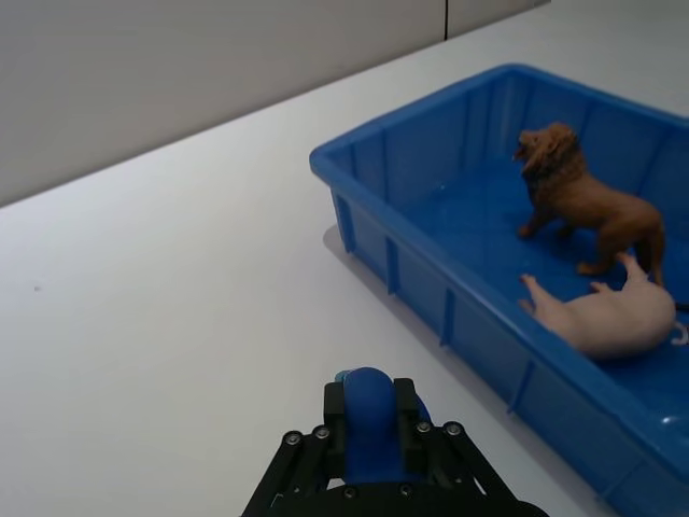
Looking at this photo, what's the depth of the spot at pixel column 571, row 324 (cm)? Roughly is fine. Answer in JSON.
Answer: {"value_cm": 18}
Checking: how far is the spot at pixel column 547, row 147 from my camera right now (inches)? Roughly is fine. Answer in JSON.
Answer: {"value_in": 9}
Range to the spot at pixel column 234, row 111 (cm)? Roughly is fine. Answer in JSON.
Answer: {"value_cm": 44}
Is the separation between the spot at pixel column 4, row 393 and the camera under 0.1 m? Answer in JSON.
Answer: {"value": false}
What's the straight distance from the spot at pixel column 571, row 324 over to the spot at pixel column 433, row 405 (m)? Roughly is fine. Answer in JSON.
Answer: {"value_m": 0.07}
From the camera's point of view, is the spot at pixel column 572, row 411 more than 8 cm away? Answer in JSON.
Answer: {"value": true}
